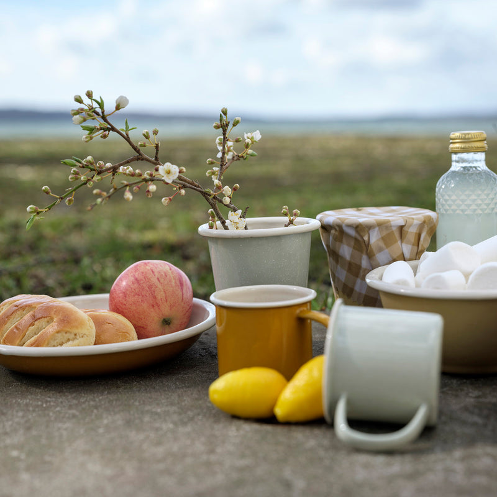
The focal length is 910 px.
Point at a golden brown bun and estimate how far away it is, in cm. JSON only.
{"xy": [110, 327], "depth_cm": 84.6}
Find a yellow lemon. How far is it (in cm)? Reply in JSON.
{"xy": [248, 392], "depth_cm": 72.3}
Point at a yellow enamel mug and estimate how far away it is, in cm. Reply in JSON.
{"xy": [264, 327], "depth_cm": 76.2}
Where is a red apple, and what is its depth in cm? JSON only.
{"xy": [153, 297], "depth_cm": 87.4}
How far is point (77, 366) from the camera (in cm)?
81.6
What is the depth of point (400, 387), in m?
0.68
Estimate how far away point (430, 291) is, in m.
0.76
